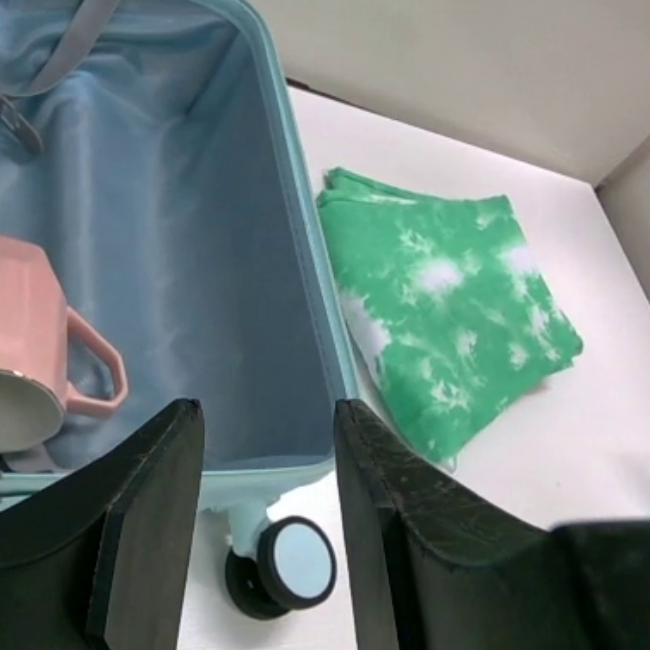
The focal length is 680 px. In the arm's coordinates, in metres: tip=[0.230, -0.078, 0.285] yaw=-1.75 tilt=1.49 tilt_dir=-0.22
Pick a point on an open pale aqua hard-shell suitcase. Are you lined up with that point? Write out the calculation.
Open pale aqua hard-shell suitcase: at (296, 205)
Going straight down, the gripper lands at: (41, 624)
Offset right in the image ≈ 0.103 m
Offset up in the image ≈ 0.266 m
Image right, in the arm's axes = (cos(yaw), sin(yaw)) = (cos(-1.75), sin(-1.75)) = (-0.178, -0.984)
Image up, in the arm's axes = (-sin(yaw), cos(yaw)) = (0.984, -0.178)
Move = offset right * image right + offset up * image up = 0.103 * (-0.178, -0.984) + 0.266 * (0.984, -0.178) = (0.243, -0.149) m
New position = tip + move = (0.230, -0.078) + (0.243, -0.149) = (0.473, -0.227) m
Distance to move = sqrt(0.243^2 + (-0.149)^2) = 0.285 m
Lined up (within 0.02 m)? 0.285 >= 0.02, so no
